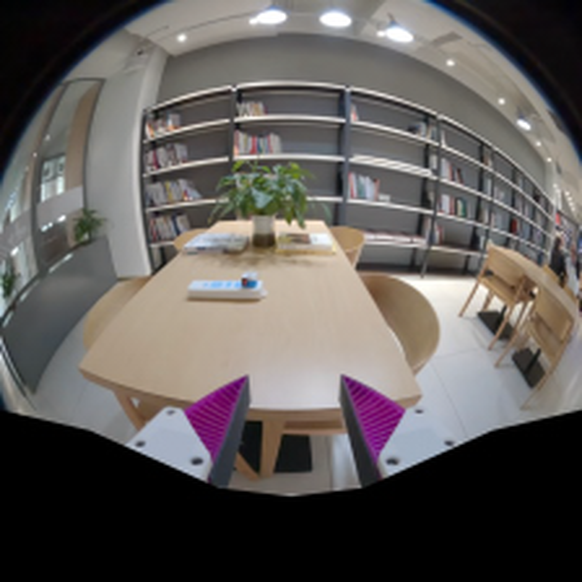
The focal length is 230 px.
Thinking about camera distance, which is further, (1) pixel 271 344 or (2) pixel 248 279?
(2) pixel 248 279

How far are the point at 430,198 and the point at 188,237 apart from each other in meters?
2.520

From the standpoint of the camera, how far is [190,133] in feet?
6.042

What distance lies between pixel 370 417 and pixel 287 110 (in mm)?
2592

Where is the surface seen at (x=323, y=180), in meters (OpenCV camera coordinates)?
(0.342, -1.172, 2.219)

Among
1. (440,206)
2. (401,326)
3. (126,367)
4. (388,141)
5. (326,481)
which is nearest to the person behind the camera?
(126,367)

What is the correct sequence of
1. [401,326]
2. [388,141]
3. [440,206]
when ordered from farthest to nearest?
[440,206] → [388,141] → [401,326]

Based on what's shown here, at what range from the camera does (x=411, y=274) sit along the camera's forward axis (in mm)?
2468

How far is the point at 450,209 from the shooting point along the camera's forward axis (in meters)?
2.150

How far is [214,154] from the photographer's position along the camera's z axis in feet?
6.658

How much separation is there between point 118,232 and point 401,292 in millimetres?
2843

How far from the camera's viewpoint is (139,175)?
180.8cm

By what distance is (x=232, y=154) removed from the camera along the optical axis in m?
1.815

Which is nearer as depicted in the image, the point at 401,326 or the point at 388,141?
the point at 401,326

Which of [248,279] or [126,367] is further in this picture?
[248,279]

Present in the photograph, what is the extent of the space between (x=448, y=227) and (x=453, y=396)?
230.5cm

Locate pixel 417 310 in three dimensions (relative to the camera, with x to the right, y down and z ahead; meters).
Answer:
(0.381, 0.061, 0.614)

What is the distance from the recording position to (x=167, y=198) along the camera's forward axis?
2.089 meters

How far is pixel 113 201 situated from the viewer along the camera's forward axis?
183.5 cm

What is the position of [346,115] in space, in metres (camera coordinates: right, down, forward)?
(0.524, -1.653, 1.622)

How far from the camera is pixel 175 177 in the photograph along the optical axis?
2115 millimetres

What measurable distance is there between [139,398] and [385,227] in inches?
107.79

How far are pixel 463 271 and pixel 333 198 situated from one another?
2.257 metres
